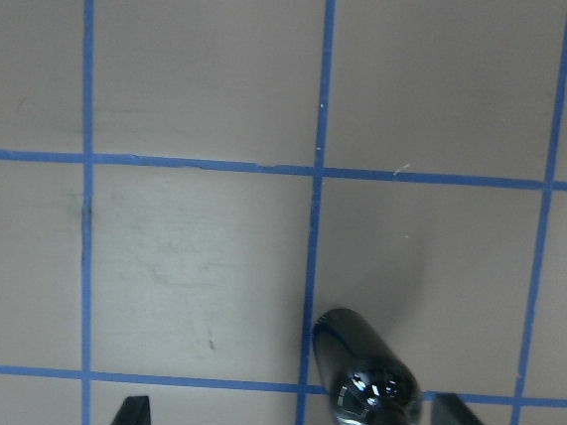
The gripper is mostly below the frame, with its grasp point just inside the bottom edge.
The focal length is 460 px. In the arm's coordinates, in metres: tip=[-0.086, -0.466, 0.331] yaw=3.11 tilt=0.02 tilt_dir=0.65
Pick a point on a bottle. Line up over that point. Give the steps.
Bottle: pixel (368, 393)
Going straight down, the gripper lands at: (268, 256)
Error right in the image ≈ 0.069 m
Error up in the image ≈ -0.076 m
Image right, in the arm's axes = (cos(yaw), sin(yaw)) = (cos(3.11), sin(3.11)) = (-1.000, 0.032)
Image up, in the arm's axes = (-sin(yaw), cos(yaw)) = (-0.032, -1.000)
Move = error right · image right + error up · image up = 0.069 · (-1.000, 0.032) + (-0.076) · (-0.032, -1.000) = (-0.067, 0.078) m
New position = tip + move = (-0.086, -0.466) + (-0.067, 0.078) = (-0.153, -0.388) m
Length of the move = √((-0.067)² + 0.078²) = 0.103 m
Lined up to begin with (within 0.02 m)? 0.103 ≥ 0.02, so no
